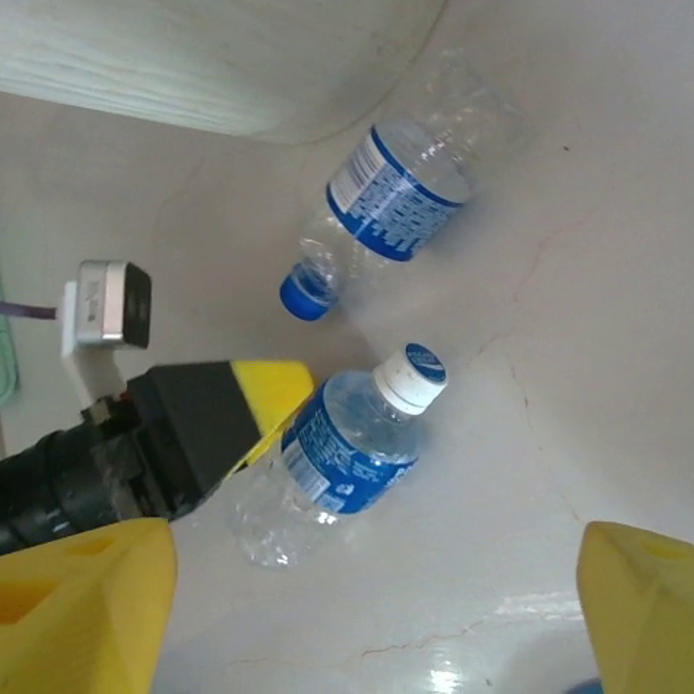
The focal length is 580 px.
Tell me if the pale ribbed bin at [276, 66] is on the left or right side of the fingertips as seen in the image.
Left
Given that the pale ribbed bin at [276, 66] won't move, must the bottle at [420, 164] go left or right to reach it?
Left
